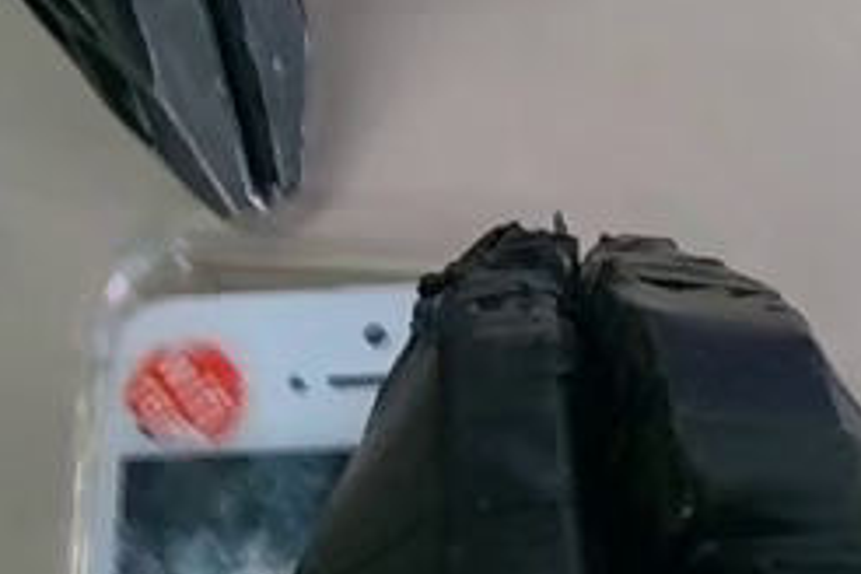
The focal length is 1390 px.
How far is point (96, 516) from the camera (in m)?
0.14
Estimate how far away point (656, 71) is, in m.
0.16
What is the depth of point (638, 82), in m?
0.16
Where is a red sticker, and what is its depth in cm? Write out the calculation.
Position in the image: (183, 393)
Edge pixels: (127, 393), (243, 393)
Size in pixels = 243 - 127 = 116 px
Physical size ≈ 1.2 cm
Depth = focal length * physical size / size in pixels = 1390 * 1.2 / 116 = 14.4 cm
